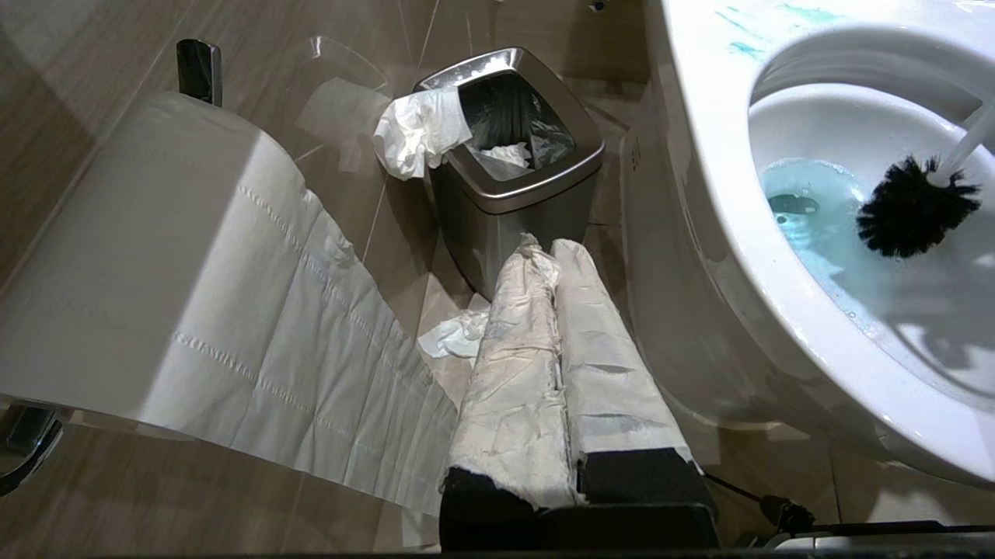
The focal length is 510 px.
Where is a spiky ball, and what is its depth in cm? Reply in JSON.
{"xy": [913, 205], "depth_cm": 50.2}
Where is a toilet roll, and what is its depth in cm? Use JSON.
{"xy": [155, 255], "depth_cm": 14.9}
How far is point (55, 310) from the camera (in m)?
0.137
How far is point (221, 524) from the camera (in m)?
0.326
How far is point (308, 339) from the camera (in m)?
0.216
